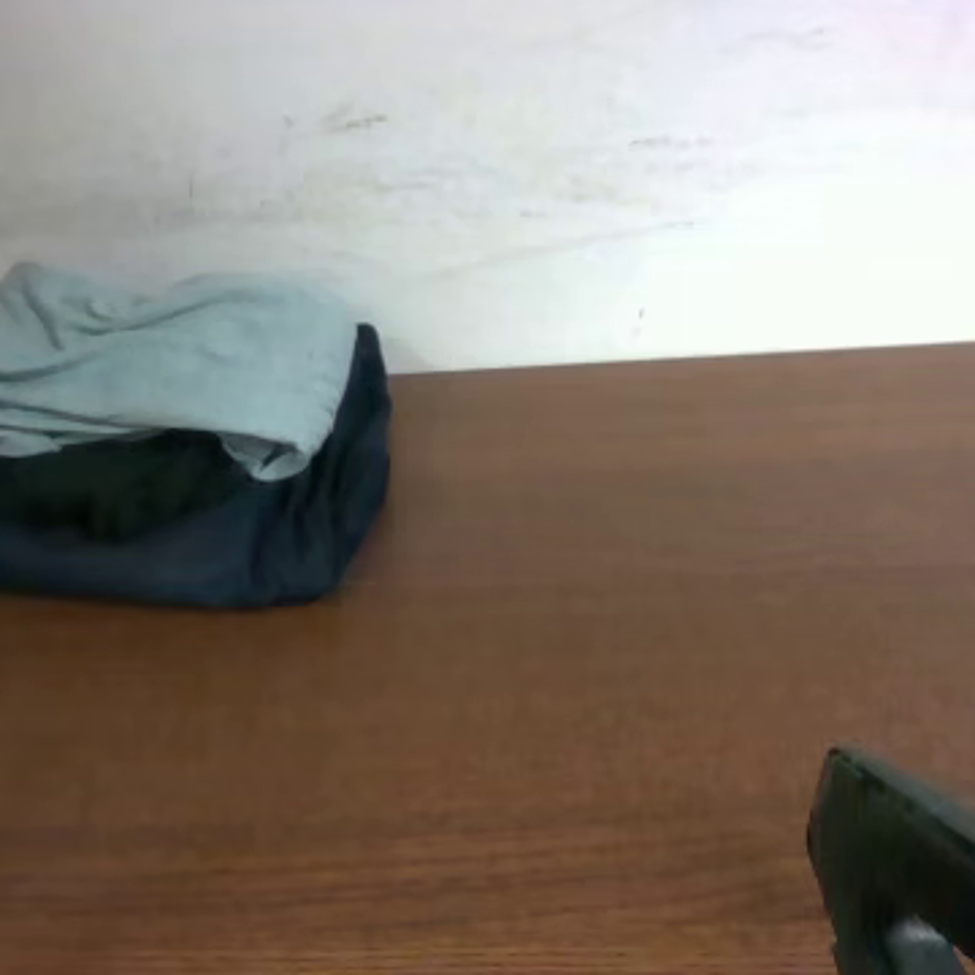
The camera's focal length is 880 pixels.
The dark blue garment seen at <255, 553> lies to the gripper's left.
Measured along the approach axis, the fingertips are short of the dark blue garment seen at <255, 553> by 27 centimeters.
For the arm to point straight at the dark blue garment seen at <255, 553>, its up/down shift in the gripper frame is 13 centimeters down.
